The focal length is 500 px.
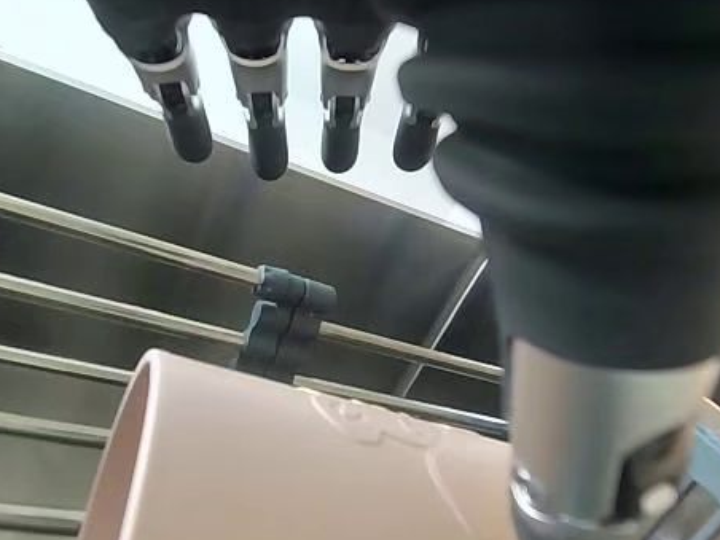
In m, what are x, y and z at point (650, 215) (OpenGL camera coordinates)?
(0.027, 0.005, -0.048)

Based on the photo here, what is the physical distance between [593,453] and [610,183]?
1.27 inches

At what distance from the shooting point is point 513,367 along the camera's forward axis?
65mm

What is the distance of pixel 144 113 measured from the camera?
30.8cm

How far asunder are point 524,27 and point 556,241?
0.021 metres

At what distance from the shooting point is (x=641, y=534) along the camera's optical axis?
0.065 meters

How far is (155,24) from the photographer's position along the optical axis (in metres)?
0.101

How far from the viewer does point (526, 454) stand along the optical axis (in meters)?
0.066

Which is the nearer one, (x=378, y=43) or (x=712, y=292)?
(x=712, y=292)

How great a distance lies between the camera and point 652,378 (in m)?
0.055

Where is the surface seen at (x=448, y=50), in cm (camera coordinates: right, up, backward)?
(1.0, 2.5, -5.6)

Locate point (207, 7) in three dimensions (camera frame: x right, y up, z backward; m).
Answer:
(-0.028, 0.048, -0.089)

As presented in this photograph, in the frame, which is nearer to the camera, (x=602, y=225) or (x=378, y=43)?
(x=602, y=225)

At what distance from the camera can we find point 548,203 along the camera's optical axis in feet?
0.169

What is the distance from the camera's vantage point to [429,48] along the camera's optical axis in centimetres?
6.0

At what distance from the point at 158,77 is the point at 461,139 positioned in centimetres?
11.3

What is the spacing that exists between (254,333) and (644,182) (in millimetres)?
160

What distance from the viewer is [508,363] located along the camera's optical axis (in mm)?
67

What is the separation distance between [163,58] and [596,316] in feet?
0.409

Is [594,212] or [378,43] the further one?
[378,43]
